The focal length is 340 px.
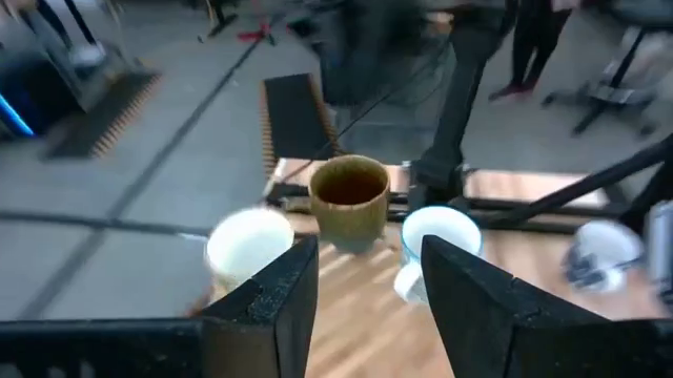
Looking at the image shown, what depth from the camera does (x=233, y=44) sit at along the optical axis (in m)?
4.116

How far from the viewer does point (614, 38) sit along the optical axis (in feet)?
10.840

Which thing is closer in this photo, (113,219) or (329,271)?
(329,271)

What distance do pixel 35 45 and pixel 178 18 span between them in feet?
7.554

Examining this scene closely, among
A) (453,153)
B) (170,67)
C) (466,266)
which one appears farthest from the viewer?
(170,67)

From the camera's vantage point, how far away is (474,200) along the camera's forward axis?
0.705 metres

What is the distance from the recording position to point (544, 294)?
6.7 centimetres

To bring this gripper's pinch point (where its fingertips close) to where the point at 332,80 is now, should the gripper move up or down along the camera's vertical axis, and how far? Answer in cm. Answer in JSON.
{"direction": "up", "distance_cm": 11.6}

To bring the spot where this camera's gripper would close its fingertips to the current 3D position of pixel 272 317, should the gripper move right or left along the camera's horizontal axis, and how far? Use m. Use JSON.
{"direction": "left", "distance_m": 0.022}

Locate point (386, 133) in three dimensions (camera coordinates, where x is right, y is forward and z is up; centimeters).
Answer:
(31.8, 231.2, 39.5)

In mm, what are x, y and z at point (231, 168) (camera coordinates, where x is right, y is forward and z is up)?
(-738, 2333, 161)

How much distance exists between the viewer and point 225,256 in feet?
1.111

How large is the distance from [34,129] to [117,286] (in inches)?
81.74

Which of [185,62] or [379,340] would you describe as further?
[185,62]

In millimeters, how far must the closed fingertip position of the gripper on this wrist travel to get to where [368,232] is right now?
308

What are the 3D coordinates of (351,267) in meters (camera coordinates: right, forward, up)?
(0.017, 0.462, -0.102)

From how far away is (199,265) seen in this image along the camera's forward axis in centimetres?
173.6

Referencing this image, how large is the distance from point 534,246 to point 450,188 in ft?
0.679

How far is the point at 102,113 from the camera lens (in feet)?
10.242

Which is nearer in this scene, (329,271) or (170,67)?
(329,271)

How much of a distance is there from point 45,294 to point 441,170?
2.036 metres

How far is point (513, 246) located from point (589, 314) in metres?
0.663

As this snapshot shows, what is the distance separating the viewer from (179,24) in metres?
4.826

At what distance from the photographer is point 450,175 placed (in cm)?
59.7

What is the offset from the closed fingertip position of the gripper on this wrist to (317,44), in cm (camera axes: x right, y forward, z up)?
(-3.0, 19.4, 15.1)

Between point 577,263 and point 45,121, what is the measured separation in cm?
378.8

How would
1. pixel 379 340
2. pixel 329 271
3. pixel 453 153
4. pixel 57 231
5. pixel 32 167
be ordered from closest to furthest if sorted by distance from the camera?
pixel 379 340 < pixel 329 271 < pixel 453 153 < pixel 57 231 < pixel 32 167
